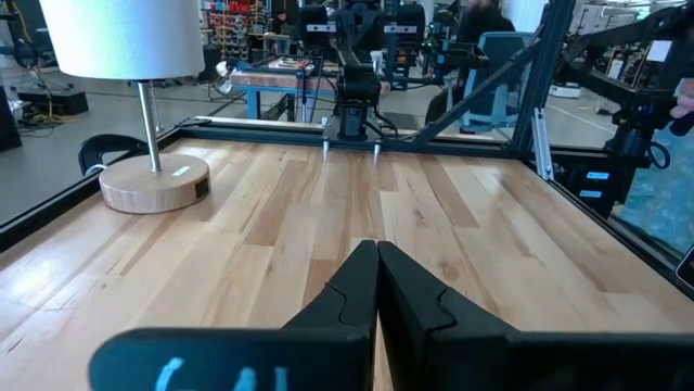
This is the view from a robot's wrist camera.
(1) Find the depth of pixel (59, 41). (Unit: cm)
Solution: It's roughly 37.3 cm from the lens.
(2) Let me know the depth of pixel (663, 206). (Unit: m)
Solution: It's about 2.198 m away.
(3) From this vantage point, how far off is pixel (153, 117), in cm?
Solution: Depth: 46.8 cm.
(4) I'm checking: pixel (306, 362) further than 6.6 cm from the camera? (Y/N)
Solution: N
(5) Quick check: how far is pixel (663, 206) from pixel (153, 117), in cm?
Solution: 284.2 cm or so.
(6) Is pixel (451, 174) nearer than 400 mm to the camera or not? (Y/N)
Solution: N
